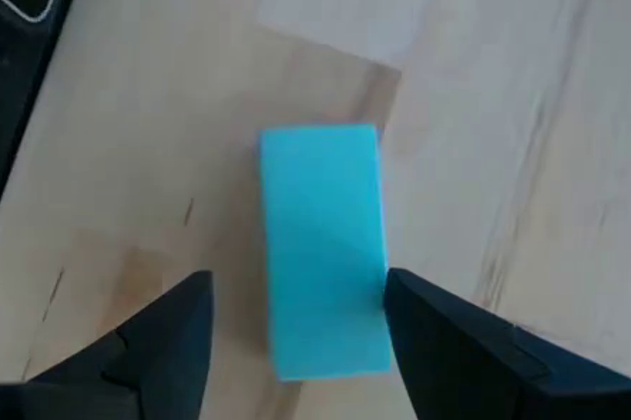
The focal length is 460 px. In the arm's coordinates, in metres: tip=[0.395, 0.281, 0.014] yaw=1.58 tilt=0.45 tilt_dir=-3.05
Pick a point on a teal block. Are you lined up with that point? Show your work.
Teal block: pixel (325, 251)
Spot straight below the gripper: (308, 289)
Gap right in the picture ~ 0.004 m
Gap up in the picture ~ 0.009 m
Picture right, in the arm's axes = (cos(yaw), sin(yaw)) = (cos(1.58), sin(1.58)) = (-0.009, 1.000)
Picture up, in the arm's axes = (-sin(yaw), cos(yaw)) = (-1.000, -0.009)
Move = gap right * picture right + gap up * picture up = 0.004 * (-0.009, 1.000) + 0.009 * (-1.000, -0.009) = (-0.009, 0.004) m
Goal = tip + move = (0.395, 0.281) + (-0.009, 0.004) = (0.386, 0.285) m
Distance to move = sqrt((-0.009)**2 + 0.004**2) = 0.010 m
Lined up (within 0.02 m)? 0.010 < 0.02, so yes
